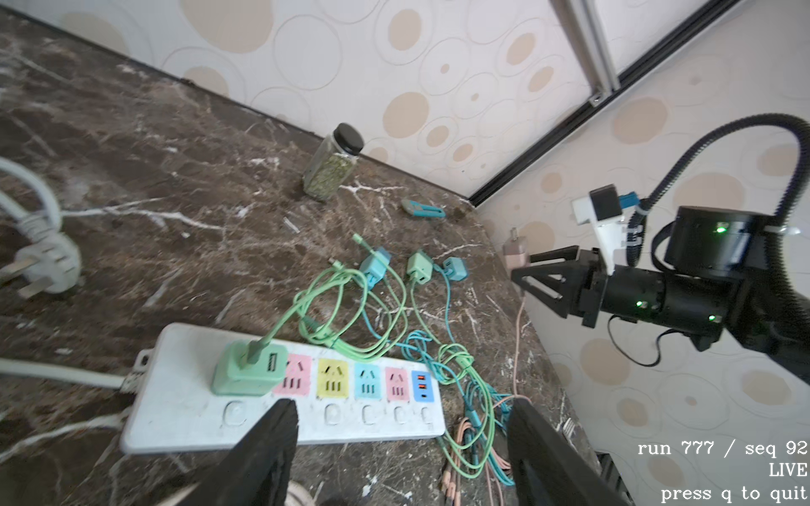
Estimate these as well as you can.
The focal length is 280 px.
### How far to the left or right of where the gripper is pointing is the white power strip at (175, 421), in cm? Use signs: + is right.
-15.2

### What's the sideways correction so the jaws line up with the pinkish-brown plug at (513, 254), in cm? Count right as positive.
15.6

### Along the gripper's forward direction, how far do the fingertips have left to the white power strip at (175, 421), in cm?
6.5

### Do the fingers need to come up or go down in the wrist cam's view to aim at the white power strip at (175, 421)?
down

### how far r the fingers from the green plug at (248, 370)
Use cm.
14.7

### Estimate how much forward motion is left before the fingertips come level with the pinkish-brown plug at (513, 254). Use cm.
27.6

